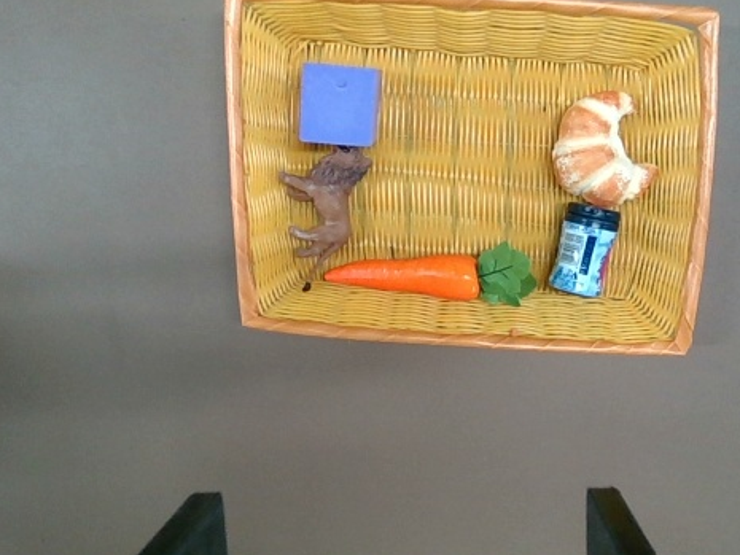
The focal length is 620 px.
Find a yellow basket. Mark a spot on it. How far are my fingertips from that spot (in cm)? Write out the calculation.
Where the fingertips would meet: pixel (408, 498), depth ≈ 16.4 cm
Yellow basket: pixel (257, 143), depth ≈ 51.8 cm
Ahead = object depth - fingertip depth = 51.8 - 16.4 = 35.4 cm
Right of the fingertips ≈ -15.1 cm
Down from the fingertips ≈ -17.0 cm
Straight-line distance = √(ahead² + right² + down²) = √(35.4² + (-15.1)² + (-17.0)²) = 42.1 cm
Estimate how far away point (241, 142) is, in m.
0.503
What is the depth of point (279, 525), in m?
0.632
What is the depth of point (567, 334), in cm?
54.1
